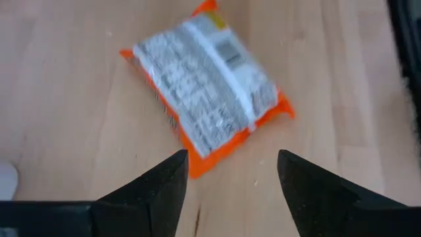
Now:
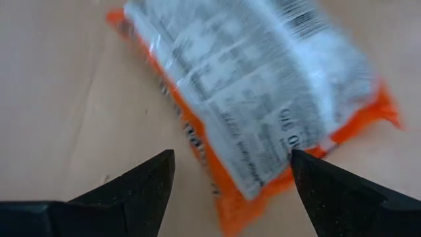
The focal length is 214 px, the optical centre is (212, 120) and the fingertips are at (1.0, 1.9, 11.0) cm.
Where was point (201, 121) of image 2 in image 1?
[177, 114]
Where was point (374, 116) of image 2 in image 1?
[279, 110]
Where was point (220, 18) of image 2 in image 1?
[188, 60]
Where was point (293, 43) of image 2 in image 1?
[228, 72]
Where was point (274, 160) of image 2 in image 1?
[217, 139]
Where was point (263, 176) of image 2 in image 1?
[211, 144]
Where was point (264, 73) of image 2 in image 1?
[211, 89]
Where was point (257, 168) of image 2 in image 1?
[208, 140]
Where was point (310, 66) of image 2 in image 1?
[238, 85]
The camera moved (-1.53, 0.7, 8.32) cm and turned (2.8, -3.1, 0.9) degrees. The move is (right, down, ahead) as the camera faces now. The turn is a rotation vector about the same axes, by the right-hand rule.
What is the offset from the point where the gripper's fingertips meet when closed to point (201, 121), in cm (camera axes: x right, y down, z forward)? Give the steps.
In image 1: (177, 114)
Lens distortion: small
Without the rotation = (177, 114) rotated by (-2.8, 3.1, -0.9) degrees = (189, 125)
Disparity in x = 189 - 201 = -12 px
Pixels from centre = 189 - 212 = -23 px
Depth = (focal length · move right - pixels from centre · move ahead) / disparity = (214 · (-1.53) - (-23) · 8.32) / (-12) = (-327.42 - (-191.36)) / (-12) = -136.06 / (-12) = 11.3 cm
Right of the camera = (x - centre x) · depth / focal length = (201 - 212) · 11.3 / 214 = -0.6 cm
Down from the camera = (y - centre y) · depth / focal length = (121 - 120) · 11.3 / 214 = 0.1 cm
Offset = (right, down, depth) - fingertips = (-0.6, 0.1, 11.3) - (1.0, 1.9, 11.0) = (-1.6, -1.8, 0.3) cm
Between the fingers? maybe
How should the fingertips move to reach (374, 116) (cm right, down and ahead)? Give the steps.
In image 1: (279, 110)
Lens distortion: small
Without the rotation = (279, 110) rotated by (-2.8, 3.1, -0.9) degrees = (292, 119)
Disparity in x = 292 - 374 = -82 px
Pixels from centre = 292 - 212 = 80 px
Depth = (focal length · move right - pixels from centre · move ahead) / disparity = (214 · (-1.53) - 80 · 8.32) / (-82) = (-327.42 - 665.6) / (-82) = -993.02 / (-82) = 12.1 cm
Right of the camera = (x - centre x) · depth / focal length = (374 - 212) · 12.1 / 214 = 9.2 cm
Down from the camera = (y - centre y) · depth / focal length = (116 - 120) · 12.1 / 214 = -0.2 cm
Offset = (right, down, depth) - fingertips = (9.2, -0.2, 12.1) - (1.0, 1.9, 11.0) = (8.2, -2.1, 1.1) cm
Between the fingers? no
